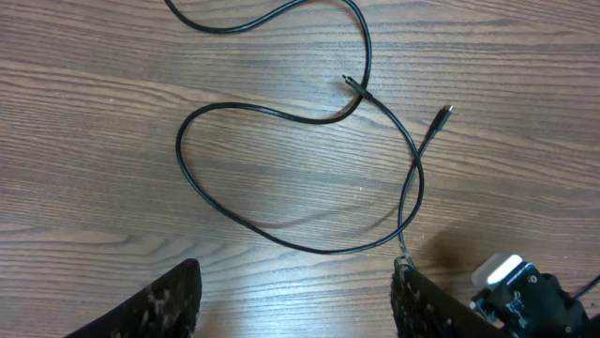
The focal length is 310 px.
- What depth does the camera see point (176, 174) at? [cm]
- ~32.0 centimeters
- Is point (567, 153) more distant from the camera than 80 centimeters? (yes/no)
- no
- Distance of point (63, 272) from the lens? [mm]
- ~326 millimeters
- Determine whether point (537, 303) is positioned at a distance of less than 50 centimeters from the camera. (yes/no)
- yes
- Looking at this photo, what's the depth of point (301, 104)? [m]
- ~0.320 meters
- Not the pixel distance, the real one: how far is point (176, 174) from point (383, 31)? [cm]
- ~26.3 centimeters
